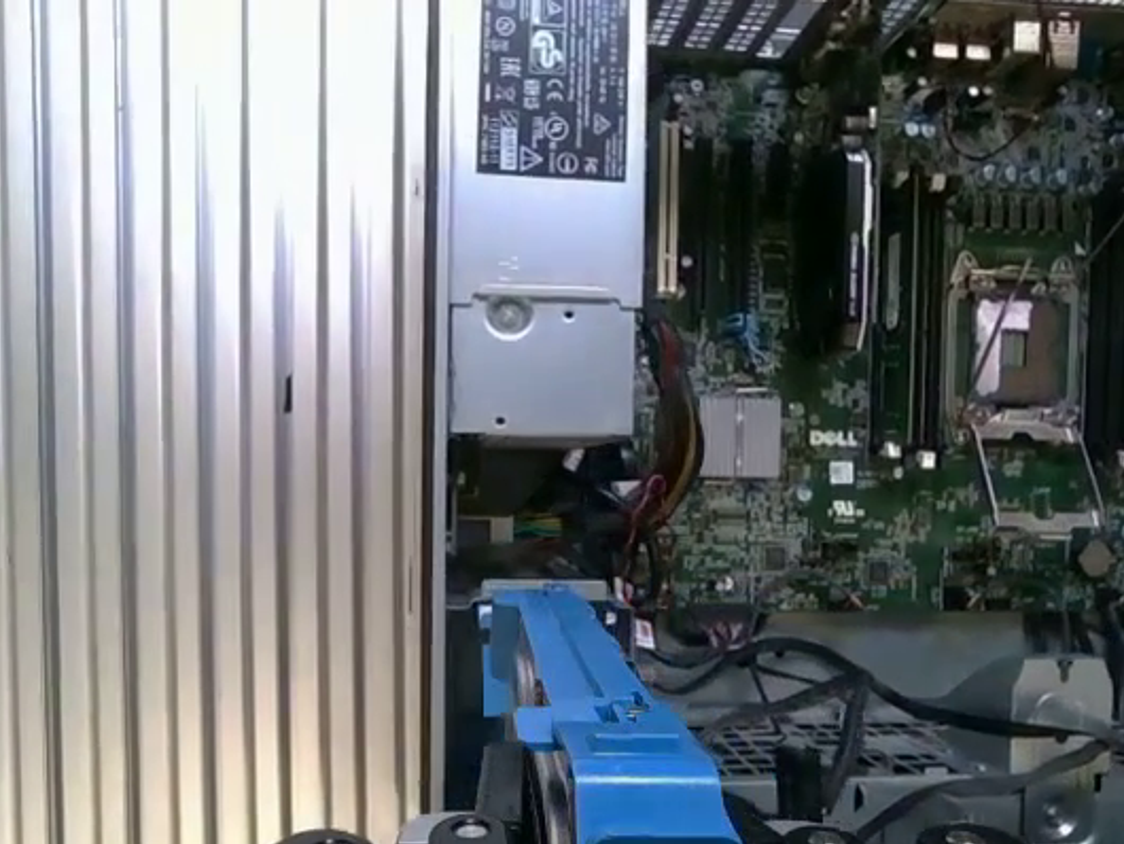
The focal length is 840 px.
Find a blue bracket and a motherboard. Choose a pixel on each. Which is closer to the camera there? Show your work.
Blue bracket: at (652, 821), depth ≈ 10.2 cm
Motherboard: at (944, 444), depth ≈ 44.9 cm
Depths: 10.2 < 44.9
Answer: blue bracket
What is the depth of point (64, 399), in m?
0.440
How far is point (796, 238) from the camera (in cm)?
44.0
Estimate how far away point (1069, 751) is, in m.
0.369
